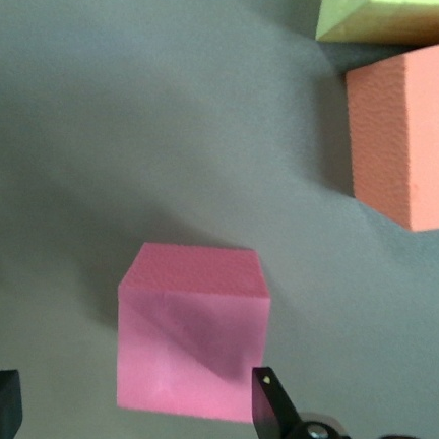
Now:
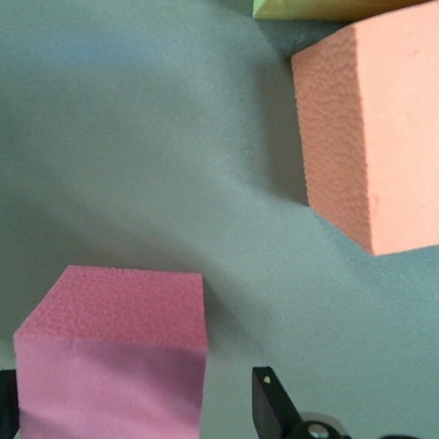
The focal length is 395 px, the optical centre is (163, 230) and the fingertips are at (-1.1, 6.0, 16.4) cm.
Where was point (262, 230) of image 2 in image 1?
[313, 217]
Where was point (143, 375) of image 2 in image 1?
[217, 321]
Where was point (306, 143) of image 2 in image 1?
[355, 144]
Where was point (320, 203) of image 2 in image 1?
[365, 194]
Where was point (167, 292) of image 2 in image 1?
[230, 262]
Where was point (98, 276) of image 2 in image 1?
[171, 251]
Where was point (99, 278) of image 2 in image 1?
[172, 252]
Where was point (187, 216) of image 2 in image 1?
[248, 204]
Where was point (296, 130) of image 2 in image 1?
[347, 133]
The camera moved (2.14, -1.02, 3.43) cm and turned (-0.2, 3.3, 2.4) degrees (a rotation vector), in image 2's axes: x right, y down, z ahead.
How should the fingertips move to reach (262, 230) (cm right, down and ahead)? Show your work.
Match in image 1: (313, 217)
Lens distortion: small
Without the rotation = (313, 217) rotated by (0.2, -3.3, -2.4) degrees = (287, 210)
Shift in x = 287 - 262 = 25 px
Pixels from centre = 287 - 163 = 124 px
Depth = (focal length * move right - pixels from centre * move ahead) / shift = (395 * 2.14 - 124 * 3.43) / 25 = (845.3 - 425.32) / 25 = 419.98 / 25 = 16.8 cm
Right of the camera = (x - centre x) * depth / focal length = (262 - 163) * 16.8 / 395 = 4.2 cm
Down from the camera = (y - centre y) * depth / focal length = (230 - 230) * 16.8 / 395 = 0.0 cm
From the fingertips = (right, down, depth) - fingertips = (4.2, 0.0, 16.8) - (-1.1, 6.0, 16.4) = (5.3, -6.0, 0.4) cm
Would closing now pinch that exact spot? no
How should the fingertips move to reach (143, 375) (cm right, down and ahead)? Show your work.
Match in image 1: (217, 321)
Lens distortion: small
Without the rotation = (217, 321) rotated by (0.2, -3.3, -2.4) degrees = (198, 317)
Shift in y = 317 - 375 = -58 px
Pixels from centre = 317 - 230 = 87 px
Depth = (focal length * move down - pixels from centre * move ahead) / shift = (395 * (-1.02) - 87 * 3.43) / (-58) = (-402.9 - 298.41) / (-58) = -701.31 / (-58) = 12.1 cm
Right of the camera = (x - centre x) * depth / focal length = (143 - 163) * 12.1 / 395 = -0.6 cm
Down from the camera = (y - centre y) * depth / focal length = (375 - 230) * 12.1 / 395 = 4.4 cm
From the fingertips = (right, down, depth) - fingertips = (-0.6, 4.4, 12.1) - (-1.1, 6.0, 16.4) = (0.5, -1.6, -4.3) cm
Would closing now pinch that exact spot? no
